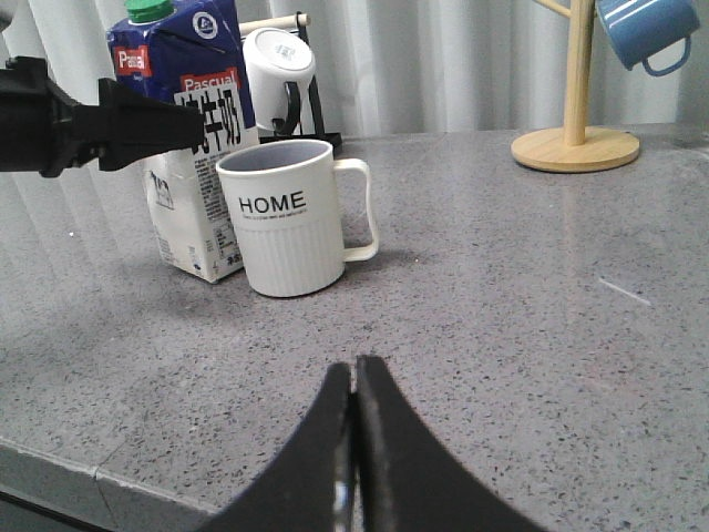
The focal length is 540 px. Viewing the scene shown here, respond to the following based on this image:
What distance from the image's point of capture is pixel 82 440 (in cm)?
28.8

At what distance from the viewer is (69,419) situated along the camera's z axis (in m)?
0.304

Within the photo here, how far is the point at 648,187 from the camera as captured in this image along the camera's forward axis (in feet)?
1.601

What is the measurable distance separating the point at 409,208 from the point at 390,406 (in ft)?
1.442

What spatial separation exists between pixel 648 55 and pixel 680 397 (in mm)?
378

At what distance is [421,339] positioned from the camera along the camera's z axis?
326 mm

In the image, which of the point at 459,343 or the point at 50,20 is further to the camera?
the point at 50,20

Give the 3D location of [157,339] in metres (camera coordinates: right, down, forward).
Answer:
(-0.130, 0.058, 0.369)

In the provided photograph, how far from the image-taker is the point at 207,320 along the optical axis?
381mm

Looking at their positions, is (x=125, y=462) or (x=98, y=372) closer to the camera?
(x=125, y=462)

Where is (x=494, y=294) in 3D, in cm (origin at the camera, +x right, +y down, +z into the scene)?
(9.5, 2.7, 36.1)

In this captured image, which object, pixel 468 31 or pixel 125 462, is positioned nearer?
pixel 125 462

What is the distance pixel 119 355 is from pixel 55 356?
0.153ft

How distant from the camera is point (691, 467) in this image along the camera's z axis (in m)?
0.222

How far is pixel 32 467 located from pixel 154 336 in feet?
0.349

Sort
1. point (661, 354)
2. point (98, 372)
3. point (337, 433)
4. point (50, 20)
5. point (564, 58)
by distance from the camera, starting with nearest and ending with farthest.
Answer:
1. point (337, 433)
2. point (661, 354)
3. point (98, 372)
4. point (564, 58)
5. point (50, 20)

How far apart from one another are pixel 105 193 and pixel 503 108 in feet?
1.793

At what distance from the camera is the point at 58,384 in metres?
0.337

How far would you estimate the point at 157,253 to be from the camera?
50.5 centimetres

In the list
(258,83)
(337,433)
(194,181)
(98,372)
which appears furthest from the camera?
(258,83)

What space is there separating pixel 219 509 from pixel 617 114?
27.22 inches

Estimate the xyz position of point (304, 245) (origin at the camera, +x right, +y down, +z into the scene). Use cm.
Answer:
(-3.2, -0.5, 37.4)

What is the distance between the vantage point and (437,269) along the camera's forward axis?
1.321 feet
